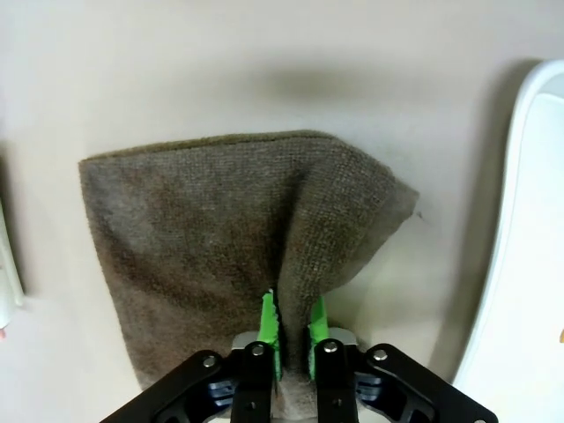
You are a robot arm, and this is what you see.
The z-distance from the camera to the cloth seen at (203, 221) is 14.4 cm.
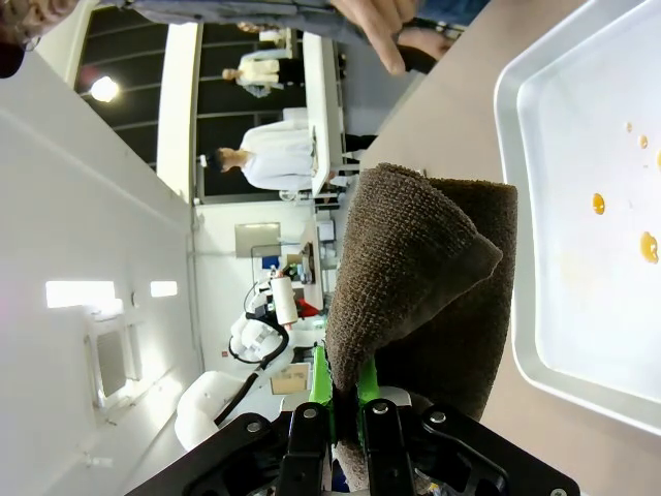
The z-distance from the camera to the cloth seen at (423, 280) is 11.9 cm.
